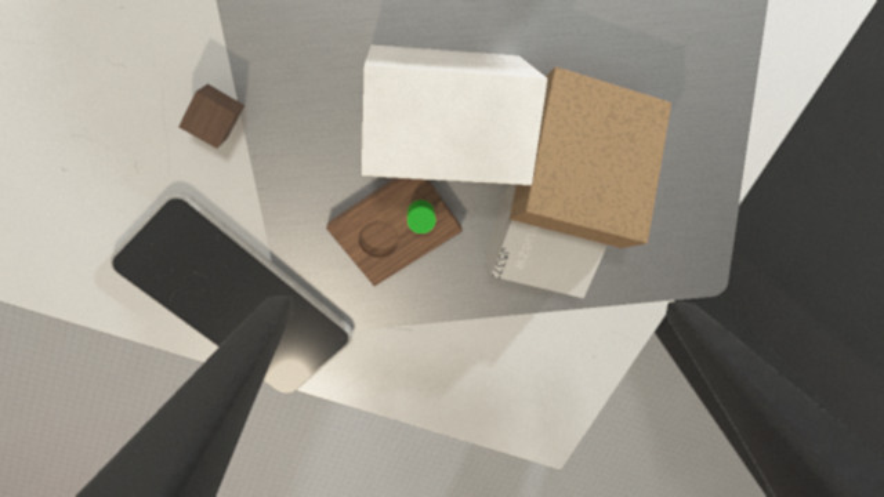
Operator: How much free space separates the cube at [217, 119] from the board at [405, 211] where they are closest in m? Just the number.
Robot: 0.082
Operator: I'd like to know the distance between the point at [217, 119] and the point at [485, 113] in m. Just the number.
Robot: 0.159
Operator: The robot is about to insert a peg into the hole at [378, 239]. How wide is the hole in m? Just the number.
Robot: 0.027
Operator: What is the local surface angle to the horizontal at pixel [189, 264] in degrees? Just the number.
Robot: 0
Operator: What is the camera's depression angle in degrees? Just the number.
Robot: 65
